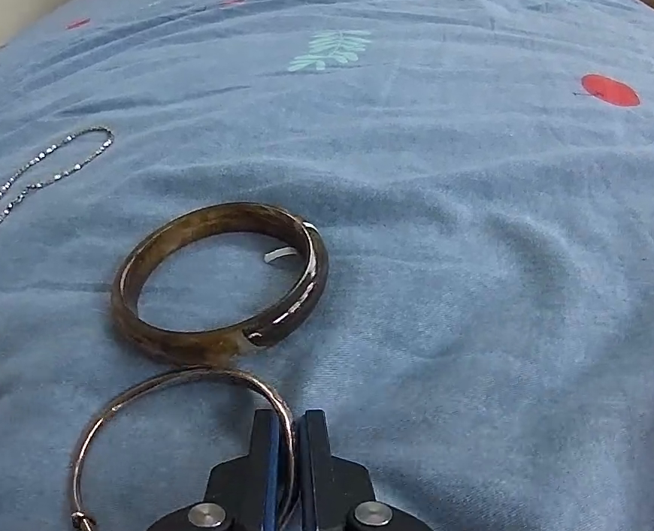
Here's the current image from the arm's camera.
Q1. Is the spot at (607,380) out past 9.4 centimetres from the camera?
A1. yes

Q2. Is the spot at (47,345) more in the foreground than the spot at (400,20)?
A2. yes

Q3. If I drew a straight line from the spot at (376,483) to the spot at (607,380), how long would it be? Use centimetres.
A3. 7.6 centimetres

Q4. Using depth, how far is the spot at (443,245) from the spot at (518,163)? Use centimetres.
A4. 6.8 centimetres

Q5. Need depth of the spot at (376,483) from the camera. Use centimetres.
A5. 10.6 centimetres

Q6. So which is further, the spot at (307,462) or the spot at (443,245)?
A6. the spot at (443,245)

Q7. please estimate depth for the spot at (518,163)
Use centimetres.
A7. 19.4 centimetres

